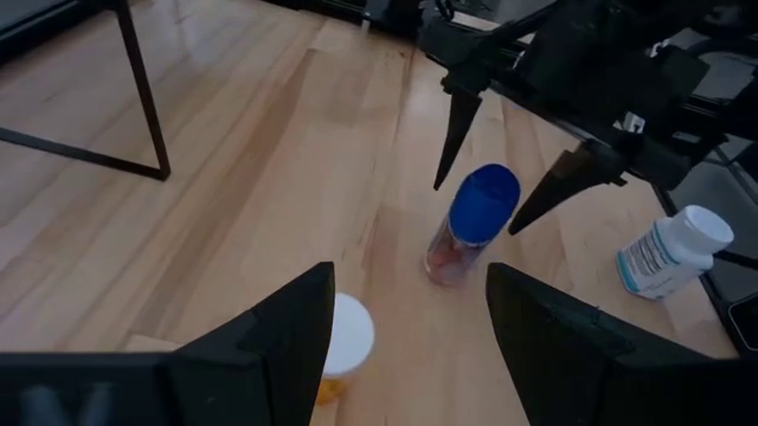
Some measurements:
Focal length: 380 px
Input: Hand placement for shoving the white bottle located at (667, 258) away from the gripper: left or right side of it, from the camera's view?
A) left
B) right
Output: A
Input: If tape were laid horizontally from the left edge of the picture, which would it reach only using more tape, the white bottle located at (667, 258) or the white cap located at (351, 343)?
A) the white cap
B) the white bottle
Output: B
